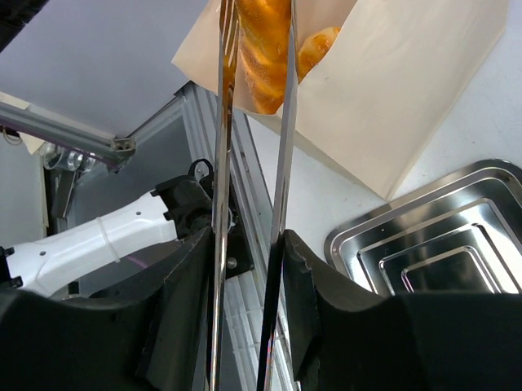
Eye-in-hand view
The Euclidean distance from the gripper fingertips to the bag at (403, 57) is 17.7 cm.
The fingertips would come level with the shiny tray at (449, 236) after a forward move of 13.5 cm.
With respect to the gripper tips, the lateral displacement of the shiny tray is 24.0 cm right.
